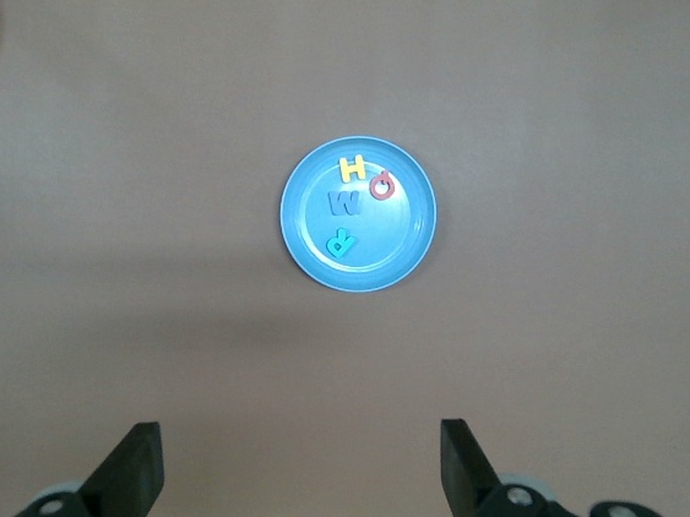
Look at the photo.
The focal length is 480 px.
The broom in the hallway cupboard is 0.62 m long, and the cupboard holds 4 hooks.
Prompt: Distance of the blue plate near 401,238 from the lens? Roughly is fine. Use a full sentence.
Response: In camera coordinates, the blue plate near 401,238 has a depth of 623mm.

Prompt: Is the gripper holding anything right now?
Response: No, its fingers are open and empty.

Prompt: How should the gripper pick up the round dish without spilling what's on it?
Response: Grip it gently by the rim and keep it level as it lifts.

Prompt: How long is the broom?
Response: 0.62 m

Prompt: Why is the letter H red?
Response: The letter H is actually yellow, not red.

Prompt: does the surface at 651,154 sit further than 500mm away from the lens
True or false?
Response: True.

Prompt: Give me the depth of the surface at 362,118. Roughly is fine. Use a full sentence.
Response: The z-distance from the camera to the surface at 362,118 is 610mm.

